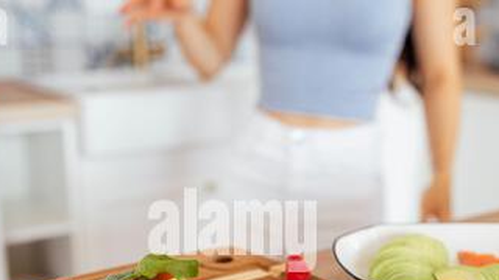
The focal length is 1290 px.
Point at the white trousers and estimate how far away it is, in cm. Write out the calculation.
Position in the image: (311, 171)
Opposite edges: (233, 153), (381, 190)
Span in the image = sqrt((381 - 233)^2 + (190 - 153)^2) = 153 px
True span: about 37.0 cm
Distance from the camera = focal length * true span / span in the image = 1290 * 37.0 / 153 = 312.0 cm
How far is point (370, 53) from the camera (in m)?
3.025
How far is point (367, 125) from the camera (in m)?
3.105
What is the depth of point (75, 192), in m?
3.965
